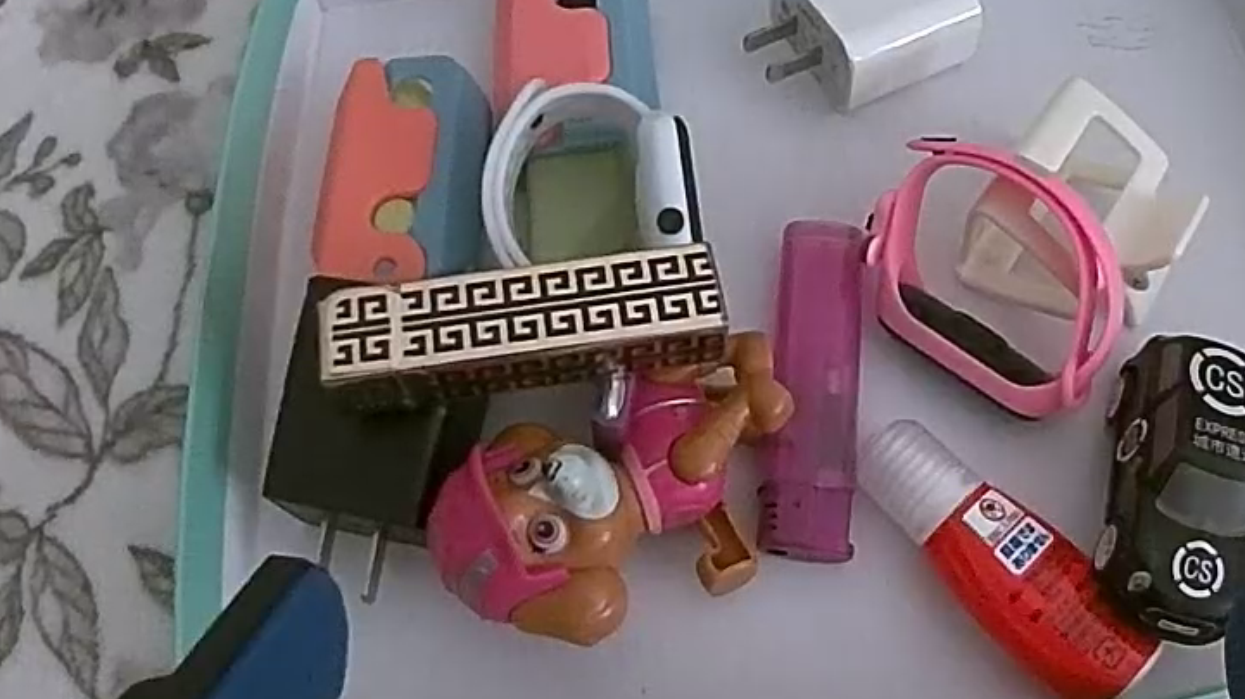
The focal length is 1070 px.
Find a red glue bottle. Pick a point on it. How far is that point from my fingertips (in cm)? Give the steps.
Where the fingertips would meet: at (785, 546), depth ≈ 12.9 cm
Red glue bottle: at (1019, 577), depth ≈ 20.0 cm
Ahead = object depth - fingertip depth = 20.0 - 12.9 = 7.1 cm
Right of the fingertips ≈ 4.7 cm
Down from the fingertips ≈ 2.8 cm
Distance = √(ahead² + right² + down²) = √(7.1² + 4.7² + 2.8²) = 9.0 cm
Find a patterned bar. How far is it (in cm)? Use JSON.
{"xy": [527, 335], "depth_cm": 19.7}
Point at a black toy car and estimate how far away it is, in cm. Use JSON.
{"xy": [1192, 491], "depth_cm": 19.6}
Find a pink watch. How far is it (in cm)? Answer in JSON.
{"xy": [993, 283], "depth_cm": 24.9}
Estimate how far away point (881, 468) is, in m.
0.219
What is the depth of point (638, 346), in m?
0.201
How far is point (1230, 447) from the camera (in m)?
0.200
